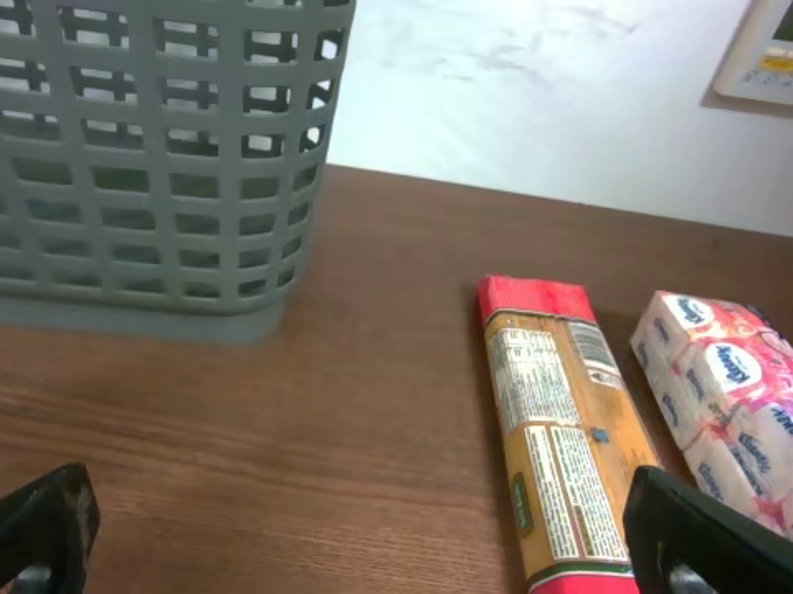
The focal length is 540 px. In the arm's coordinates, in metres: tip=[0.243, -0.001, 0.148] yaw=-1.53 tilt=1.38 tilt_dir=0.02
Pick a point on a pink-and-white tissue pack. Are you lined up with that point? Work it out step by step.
Pink-and-white tissue pack: at (780, 459)
Going straight down, the gripper lands: below the picture
Offset right in the picture ≈ 0.224 m
Offset up in the picture ≈ 0.112 m
Picture right, in the arm's axes = (cos(yaw), sin(yaw)) = (cos(-1.53), sin(-1.53)) = (0.041, -0.999)
Picture up, in the arm's axes = (-sin(yaw), cos(yaw)) = (0.999, 0.041)
Move = offset right × picture right + offset up × picture up = 0.224 × (0.041, -0.999) + 0.112 × (0.999, 0.041) = (0.121, -0.219) m
Target = tip + move = (0.243, -0.001) + (0.121, -0.219) = (0.364, -0.220) m
Length of the move = √(0.121² + (-0.219)²) = 0.250 m
Lined up (within 0.02 m)? 0.250 ≥ 0.02, so no
